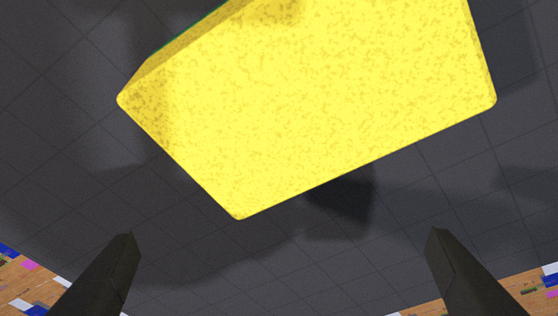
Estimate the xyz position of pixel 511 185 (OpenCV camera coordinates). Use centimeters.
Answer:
(11.0, 1.3, 17.1)

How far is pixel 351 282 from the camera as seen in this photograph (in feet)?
0.724

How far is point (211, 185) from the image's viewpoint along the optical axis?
0.414 ft

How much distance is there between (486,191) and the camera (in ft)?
0.571

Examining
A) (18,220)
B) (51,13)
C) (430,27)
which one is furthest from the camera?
(18,220)

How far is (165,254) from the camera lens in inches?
8.17

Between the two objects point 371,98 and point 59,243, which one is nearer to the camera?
point 371,98

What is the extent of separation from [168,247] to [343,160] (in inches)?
5.09

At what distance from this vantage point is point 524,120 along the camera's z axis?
15.0 centimetres

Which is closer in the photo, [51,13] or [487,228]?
[51,13]

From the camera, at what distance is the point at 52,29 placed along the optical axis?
0.130 m

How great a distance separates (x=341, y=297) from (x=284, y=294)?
0.036 m

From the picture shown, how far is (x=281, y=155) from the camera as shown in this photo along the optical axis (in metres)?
0.118

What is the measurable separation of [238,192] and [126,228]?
98 mm

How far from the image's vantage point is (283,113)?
0.355 feet

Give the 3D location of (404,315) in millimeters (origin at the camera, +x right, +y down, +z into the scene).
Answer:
(664, 835, 1919)

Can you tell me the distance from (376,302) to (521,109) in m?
0.147

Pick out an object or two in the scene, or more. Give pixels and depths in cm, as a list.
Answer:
- sponge (305,91): 10.4 cm
